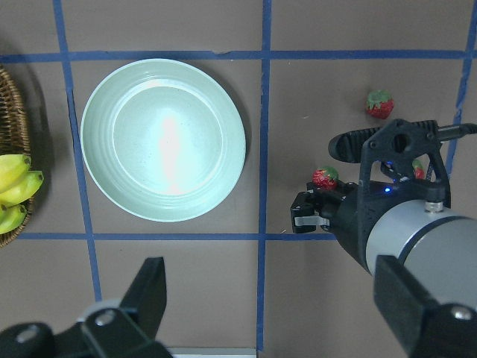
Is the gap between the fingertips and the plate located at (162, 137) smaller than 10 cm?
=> No.
